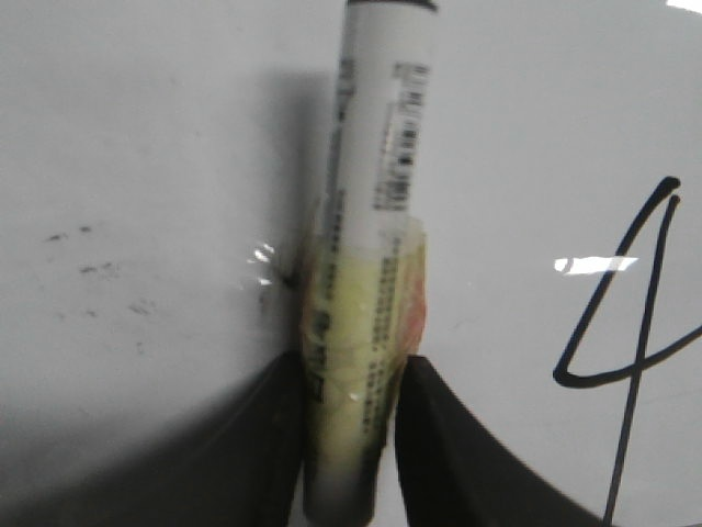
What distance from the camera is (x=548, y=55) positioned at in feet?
0.459

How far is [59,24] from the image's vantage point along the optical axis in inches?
4.12

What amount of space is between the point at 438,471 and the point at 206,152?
77 mm

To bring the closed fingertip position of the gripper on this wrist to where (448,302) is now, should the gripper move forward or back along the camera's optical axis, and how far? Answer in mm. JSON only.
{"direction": "forward", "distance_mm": 22}

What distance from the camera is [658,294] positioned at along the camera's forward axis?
161 millimetres

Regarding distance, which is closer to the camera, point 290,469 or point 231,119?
point 290,469

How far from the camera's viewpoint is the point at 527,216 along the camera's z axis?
0.470 feet

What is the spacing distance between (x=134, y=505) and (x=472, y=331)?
9.7cm

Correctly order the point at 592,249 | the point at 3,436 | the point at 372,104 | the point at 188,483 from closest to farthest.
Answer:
the point at 188,483, the point at 372,104, the point at 3,436, the point at 592,249

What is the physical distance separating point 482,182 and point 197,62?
7.3 cm

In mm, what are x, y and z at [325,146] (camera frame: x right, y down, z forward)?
(-6, -22, 124)

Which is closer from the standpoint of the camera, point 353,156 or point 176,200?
point 353,156

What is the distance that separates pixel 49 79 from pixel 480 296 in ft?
0.357

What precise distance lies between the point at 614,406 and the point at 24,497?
15.2 cm

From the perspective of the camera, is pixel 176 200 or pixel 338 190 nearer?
pixel 338 190

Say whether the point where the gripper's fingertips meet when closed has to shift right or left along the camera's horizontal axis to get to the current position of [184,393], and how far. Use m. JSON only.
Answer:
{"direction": "left", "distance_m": 0.037}

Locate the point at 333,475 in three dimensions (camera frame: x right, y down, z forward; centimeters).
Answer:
(-0.3, 4.4, 10.2)

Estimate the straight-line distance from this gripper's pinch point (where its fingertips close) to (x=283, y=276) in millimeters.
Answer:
30

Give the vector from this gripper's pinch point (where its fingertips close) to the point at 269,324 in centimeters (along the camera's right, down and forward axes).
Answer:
(-1.9, -1.4, 0.8)

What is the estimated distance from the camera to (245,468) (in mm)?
72

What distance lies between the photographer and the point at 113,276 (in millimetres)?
113

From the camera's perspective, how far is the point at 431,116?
13.1 centimetres

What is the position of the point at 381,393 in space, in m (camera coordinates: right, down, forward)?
(0.005, 0.028, 0.101)

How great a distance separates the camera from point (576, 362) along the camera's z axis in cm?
15.4

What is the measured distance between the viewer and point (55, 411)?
112 millimetres

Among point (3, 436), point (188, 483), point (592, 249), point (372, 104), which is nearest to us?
point (188, 483)

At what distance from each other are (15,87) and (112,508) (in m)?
0.088
